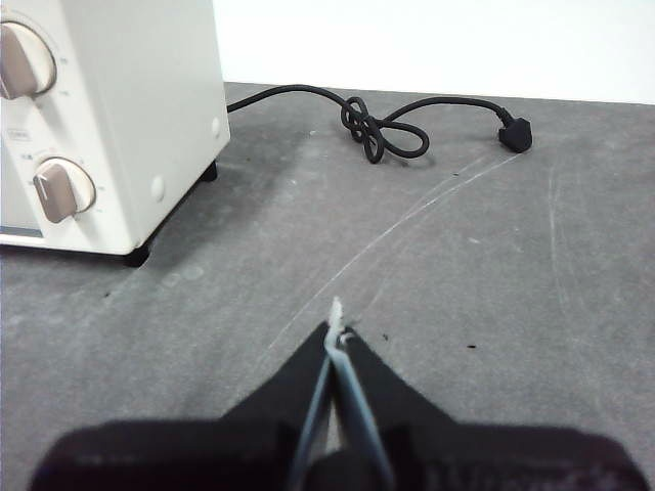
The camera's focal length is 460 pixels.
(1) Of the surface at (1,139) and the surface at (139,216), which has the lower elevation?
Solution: It's the surface at (139,216).
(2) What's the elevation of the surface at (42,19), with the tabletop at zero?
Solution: It's 173 mm up.
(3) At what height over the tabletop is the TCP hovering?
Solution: The drop is 116 mm.
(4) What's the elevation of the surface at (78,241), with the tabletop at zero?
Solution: Its height is 36 mm.
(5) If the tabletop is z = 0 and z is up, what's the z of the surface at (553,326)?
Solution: Its height is 0 mm.
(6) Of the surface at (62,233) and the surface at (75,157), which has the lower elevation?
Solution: It's the surface at (62,233).
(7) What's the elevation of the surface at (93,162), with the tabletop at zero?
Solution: It's 96 mm up.
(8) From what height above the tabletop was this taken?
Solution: It's 214 mm up.
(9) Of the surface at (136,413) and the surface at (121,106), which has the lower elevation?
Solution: It's the surface at (136,413).
